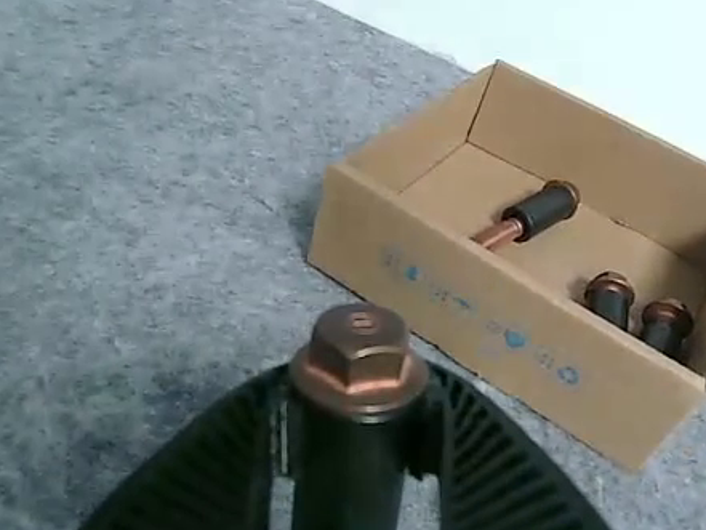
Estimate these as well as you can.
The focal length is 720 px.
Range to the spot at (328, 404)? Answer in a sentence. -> The spot at (328, 404) sits 4.4 inches from the camera.
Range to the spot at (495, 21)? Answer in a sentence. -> The spot at (495, 21) sits 17.6 inches from the camera.
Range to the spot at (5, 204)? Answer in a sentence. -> The spot at (5, 204) sits 11.6 inches from the camera.
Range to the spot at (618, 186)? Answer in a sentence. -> The spot at (618, 186) sits 14.2 inches from the camera.
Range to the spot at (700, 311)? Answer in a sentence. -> The spot at (700, 311) sits 12.8 inches from the camera.
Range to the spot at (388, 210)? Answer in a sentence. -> The spot at (388, 210) sits 10.3 inches from the camera.
